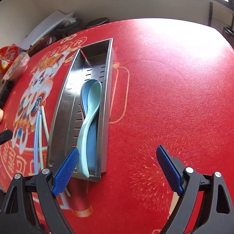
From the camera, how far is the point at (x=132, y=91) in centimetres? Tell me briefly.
Depth: 19.2 centimeters.

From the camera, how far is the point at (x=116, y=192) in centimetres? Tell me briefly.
Depth: 13.5 centimeters.

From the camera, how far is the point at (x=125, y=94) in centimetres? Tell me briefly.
Depth: 19.3 centimeters.

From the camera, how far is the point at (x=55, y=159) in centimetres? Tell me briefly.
Depth: 15.2 centimeters.

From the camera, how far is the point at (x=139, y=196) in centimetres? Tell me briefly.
Depth: 12.5 centimeters.

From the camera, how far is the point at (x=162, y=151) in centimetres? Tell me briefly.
Depth: 9.6 centimeters.

